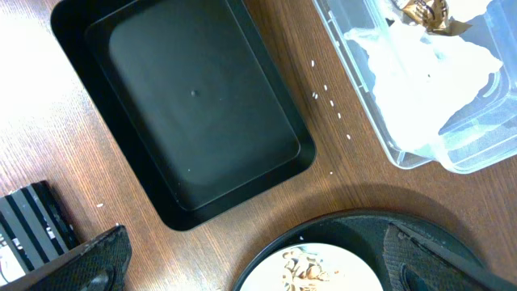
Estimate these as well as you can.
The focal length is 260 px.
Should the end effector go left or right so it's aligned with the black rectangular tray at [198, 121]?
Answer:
Left
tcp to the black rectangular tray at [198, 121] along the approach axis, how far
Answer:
0.226 metres
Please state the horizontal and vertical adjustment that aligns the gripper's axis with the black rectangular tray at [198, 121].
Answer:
0.073 metres left and 0.040 metres down
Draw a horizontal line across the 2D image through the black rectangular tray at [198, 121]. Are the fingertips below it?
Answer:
Yes
